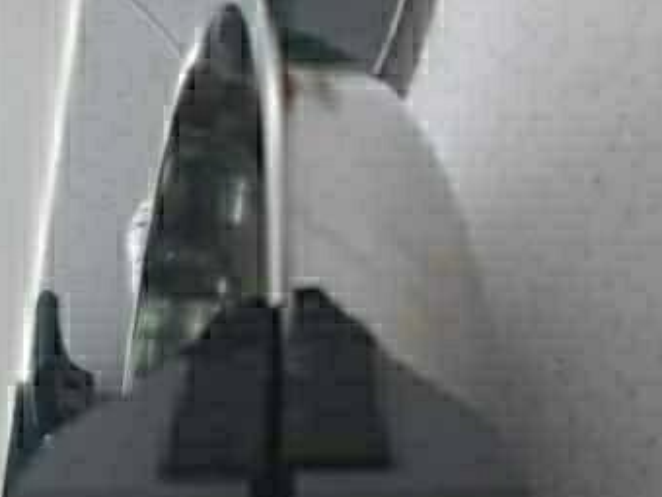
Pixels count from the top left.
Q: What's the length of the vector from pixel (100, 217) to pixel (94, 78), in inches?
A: Roughly 3.6in.
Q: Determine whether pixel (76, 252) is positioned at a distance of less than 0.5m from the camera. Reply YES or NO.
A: NO
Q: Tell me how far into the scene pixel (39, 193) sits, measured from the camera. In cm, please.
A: Around 67.7cm.
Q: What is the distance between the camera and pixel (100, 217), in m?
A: Around 0.685m.
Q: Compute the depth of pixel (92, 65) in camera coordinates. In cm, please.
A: That's 61.8cm.
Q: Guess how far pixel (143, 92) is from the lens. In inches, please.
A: Maybe 24.8in.
